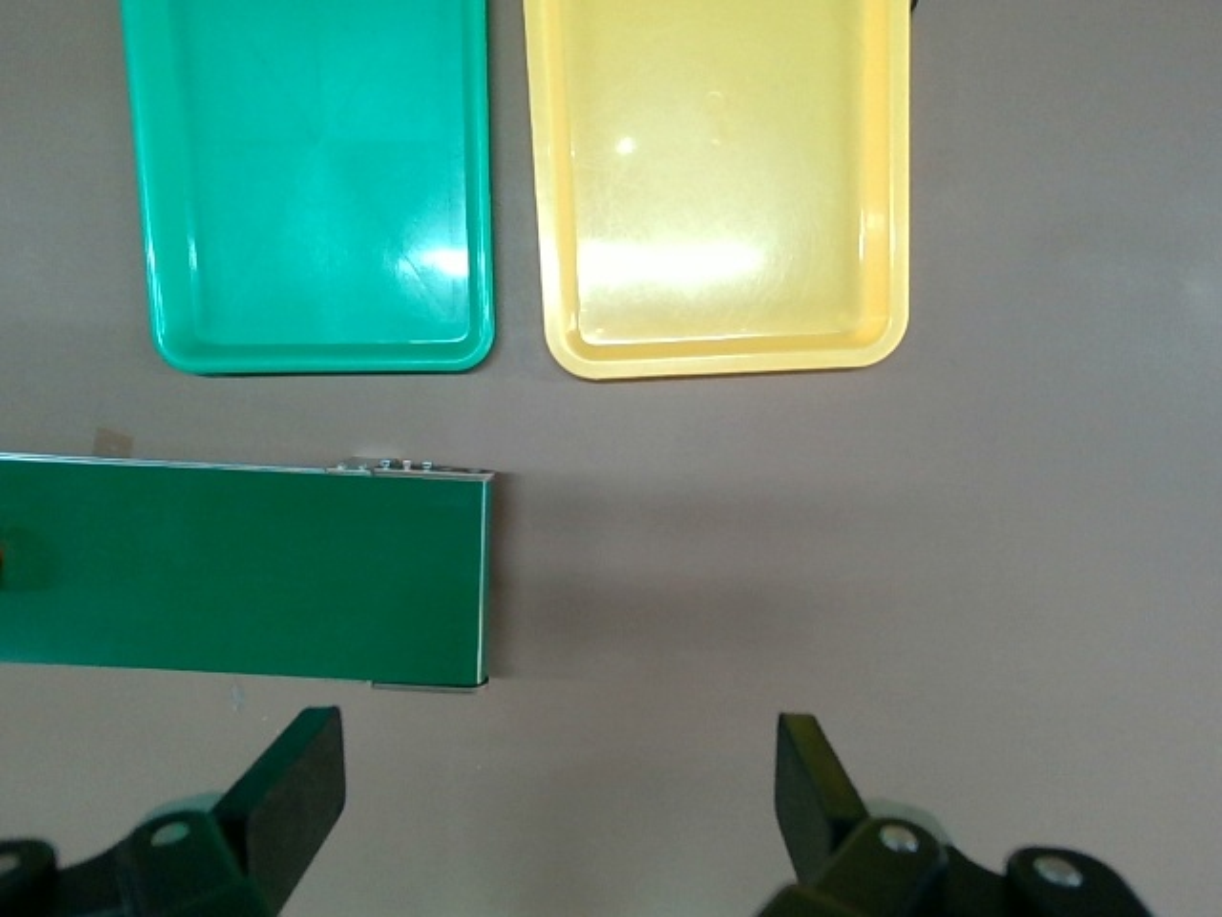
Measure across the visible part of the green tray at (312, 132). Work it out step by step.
Physical span ≈ 25.0 cm
Edges: (140, 188), (488, 181)
Span in the image = √((488 − 140)² + (188 − 181)²) = 348 px
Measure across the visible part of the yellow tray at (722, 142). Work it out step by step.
Physical span ≈ 26.4 cm
Edges: (537, 189), (905, 189)
Span in the image = 905 − 537 = 368 px
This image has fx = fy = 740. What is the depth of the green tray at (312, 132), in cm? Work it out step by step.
Distance = focal length × physical span / span in the image = 740 × 25.0 / 348 = 53.2 cm
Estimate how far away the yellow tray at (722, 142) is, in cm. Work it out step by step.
Distance = focal length × physical span / span in the image = 740 × 26.4 / 368 = 53.1 cm
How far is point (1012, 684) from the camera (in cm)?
59.7
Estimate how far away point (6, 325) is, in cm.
56.2
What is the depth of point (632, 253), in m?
0.553
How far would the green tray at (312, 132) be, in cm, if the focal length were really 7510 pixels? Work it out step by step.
Distance = focal length × physical span / span in the image = 7510 × 25.0 / 348 = 539.5 cm
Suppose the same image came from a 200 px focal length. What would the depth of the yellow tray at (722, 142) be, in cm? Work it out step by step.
Distance = focal length × physical span / span in the image = 200 × 26.4 / 368 = 14.3 cm
